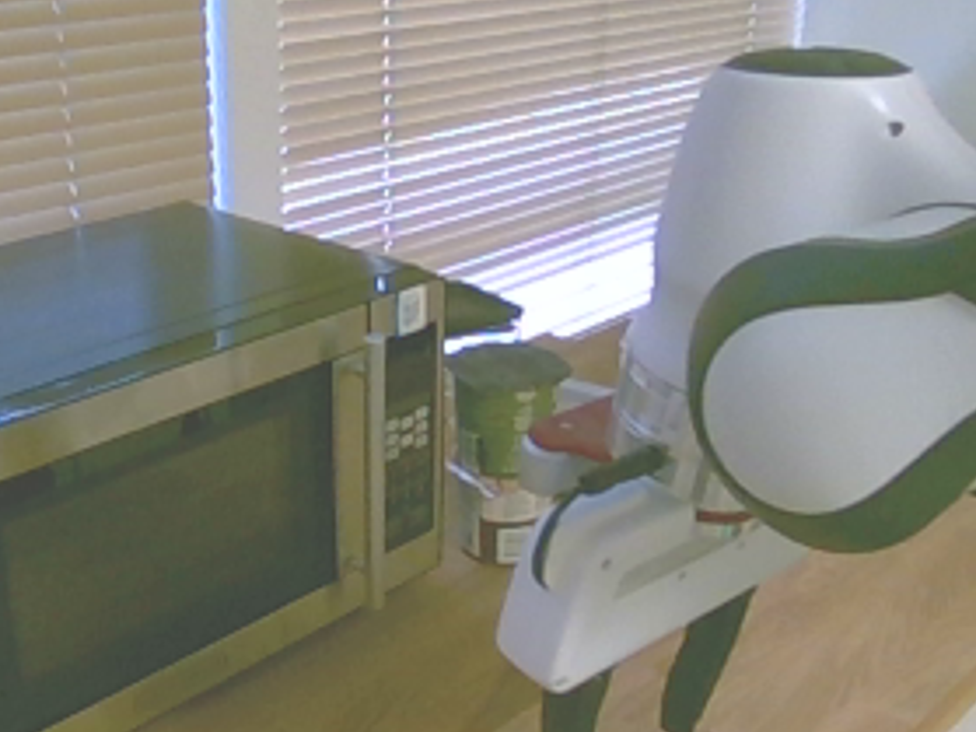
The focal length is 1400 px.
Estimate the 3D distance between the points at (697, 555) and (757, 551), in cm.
4.9
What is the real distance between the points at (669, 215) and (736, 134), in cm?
4.4
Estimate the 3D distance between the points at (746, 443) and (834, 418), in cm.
3.0
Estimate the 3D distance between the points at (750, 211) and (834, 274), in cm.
10.4
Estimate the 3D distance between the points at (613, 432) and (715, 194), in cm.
11.6
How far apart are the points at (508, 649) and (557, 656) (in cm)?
2.5
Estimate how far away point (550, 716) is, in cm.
63.5
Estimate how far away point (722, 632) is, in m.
0.672
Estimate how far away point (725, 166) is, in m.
0.512
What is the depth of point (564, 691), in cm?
61.9
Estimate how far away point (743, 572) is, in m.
0.639
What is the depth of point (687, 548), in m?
0.597
